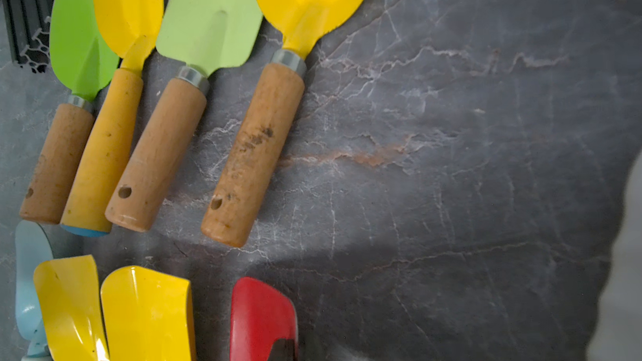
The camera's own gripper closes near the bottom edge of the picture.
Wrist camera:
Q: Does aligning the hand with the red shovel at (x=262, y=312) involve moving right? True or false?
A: false
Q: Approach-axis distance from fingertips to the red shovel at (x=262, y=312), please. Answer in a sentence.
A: In the gripper's forward direction, the gap from the tips to the red shovel at (x=262, y=312) measures 2.7 cm.
